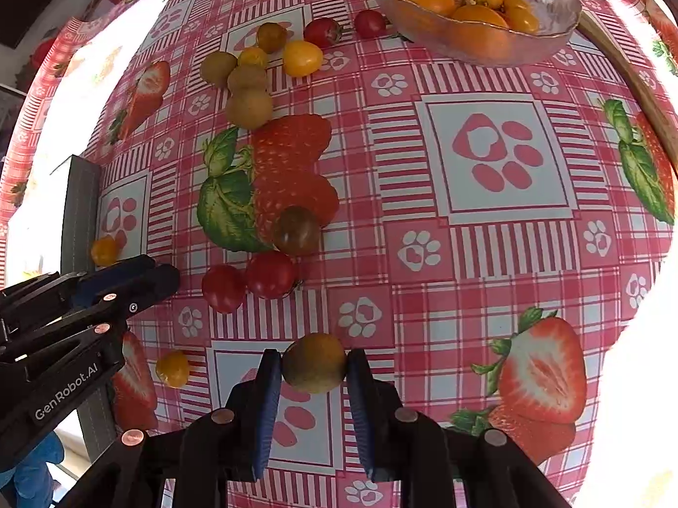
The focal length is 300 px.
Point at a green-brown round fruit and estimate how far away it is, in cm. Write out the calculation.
Pixel: (312, 363)
Edge pixels: (282, 363), (344, 363)
Apparent size = 344 − 282 = 62 px
Physical size ≈ 2.4 cm
Distance = focal length × physical size ÷ apparent size = 300 × 2.4 ÷ 62 = 11.6 cm
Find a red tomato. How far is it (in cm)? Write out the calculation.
Pixel: (222, 281)
Edge pixels: (223, 264), (223, 313)
Apparent size = 313 − 264 = 49 px
Physical size ≈ 2.4 cm
Distance = focal length × physical size ÷ apparent size = 300 × 2.4 ÷ 49 = 14.7 cm
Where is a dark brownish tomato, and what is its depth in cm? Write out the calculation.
Pixel: (296, 228)
Edge pixels: (296, 205), (296, 255)
Apparent size = 255 − 205 = 50 px
Physical size ≈ 2.2 cm
Distance = focal length × physical size ÷ apparent size = 300 × 2.2 ÷ 50 = 13.2 cm
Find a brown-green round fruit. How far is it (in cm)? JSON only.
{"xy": [250, 108], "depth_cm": 13.8}
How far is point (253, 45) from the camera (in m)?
0.166
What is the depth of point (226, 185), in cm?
16.2
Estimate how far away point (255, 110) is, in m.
0.139
